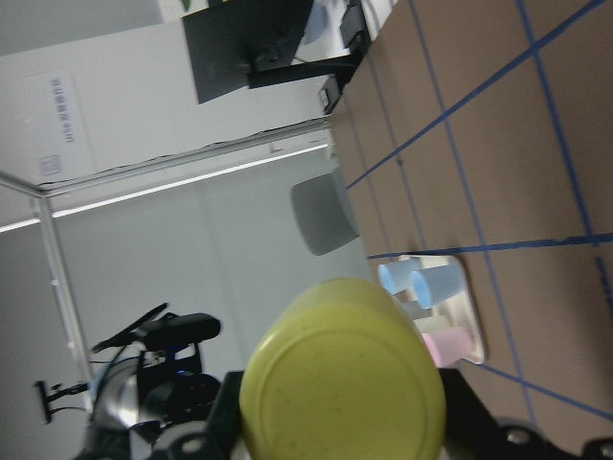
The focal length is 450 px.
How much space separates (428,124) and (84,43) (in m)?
2.395

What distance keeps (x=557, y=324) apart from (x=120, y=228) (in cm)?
235.3

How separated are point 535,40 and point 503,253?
32.5 centimetres

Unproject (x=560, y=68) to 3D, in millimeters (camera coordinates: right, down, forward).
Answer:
(287, -184, 504)

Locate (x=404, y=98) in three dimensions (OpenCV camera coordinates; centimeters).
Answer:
(19.4, -26.6, 89.9)

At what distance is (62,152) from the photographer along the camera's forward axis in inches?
96.23

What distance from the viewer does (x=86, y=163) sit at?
2.456 metres

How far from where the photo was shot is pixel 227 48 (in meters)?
1.212

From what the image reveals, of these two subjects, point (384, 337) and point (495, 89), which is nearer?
point (384, 337)

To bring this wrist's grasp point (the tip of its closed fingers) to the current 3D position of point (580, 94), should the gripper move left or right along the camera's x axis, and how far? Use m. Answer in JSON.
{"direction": "right", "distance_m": 0.288}

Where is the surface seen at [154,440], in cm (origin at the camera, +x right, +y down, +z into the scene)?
(-12.4, 17.0, 36.0)

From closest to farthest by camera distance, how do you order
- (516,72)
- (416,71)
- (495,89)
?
(516,72), (495,89), (416,71)

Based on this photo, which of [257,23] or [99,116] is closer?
[257,23]

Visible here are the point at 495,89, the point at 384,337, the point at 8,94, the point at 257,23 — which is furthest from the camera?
the point at 8,94

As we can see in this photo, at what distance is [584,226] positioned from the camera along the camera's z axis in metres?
0.535

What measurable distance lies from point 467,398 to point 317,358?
4.5 centimetres

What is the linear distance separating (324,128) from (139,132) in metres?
1.455

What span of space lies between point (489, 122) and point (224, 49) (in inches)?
32.11

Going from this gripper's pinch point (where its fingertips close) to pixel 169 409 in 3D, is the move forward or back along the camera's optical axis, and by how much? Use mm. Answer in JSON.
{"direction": "forward", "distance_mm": 238}

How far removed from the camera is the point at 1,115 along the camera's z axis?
242.4cm

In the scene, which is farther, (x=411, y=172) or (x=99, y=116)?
(x=99, y=116)

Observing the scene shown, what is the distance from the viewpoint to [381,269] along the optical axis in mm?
1055

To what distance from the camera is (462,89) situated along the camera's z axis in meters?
0.701

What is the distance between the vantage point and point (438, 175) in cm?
85.0

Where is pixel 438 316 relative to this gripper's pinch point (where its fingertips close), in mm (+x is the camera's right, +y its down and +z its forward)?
(273, 133, 820)

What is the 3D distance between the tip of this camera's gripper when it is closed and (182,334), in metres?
0.330

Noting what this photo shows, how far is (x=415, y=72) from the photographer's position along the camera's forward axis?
828 mm
